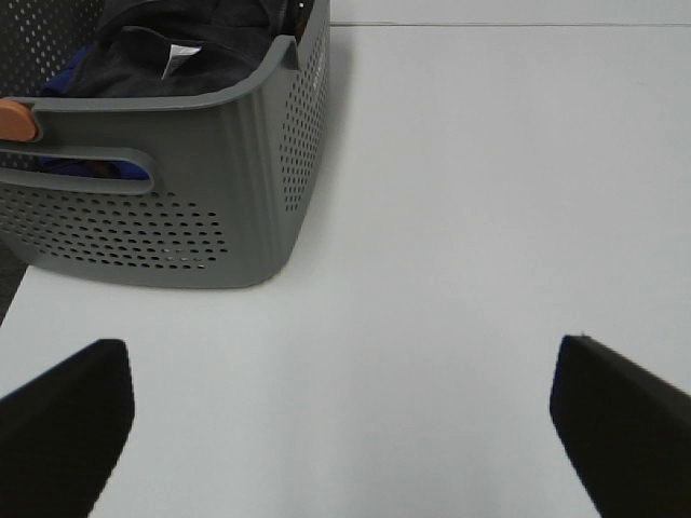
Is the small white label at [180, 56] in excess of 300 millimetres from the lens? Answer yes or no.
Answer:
yes
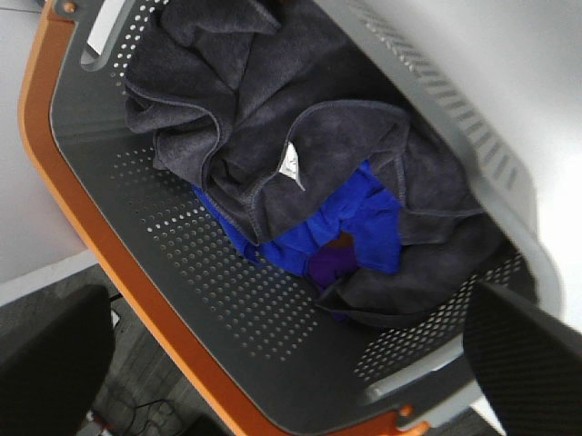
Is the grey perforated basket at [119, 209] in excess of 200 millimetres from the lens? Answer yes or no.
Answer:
yes
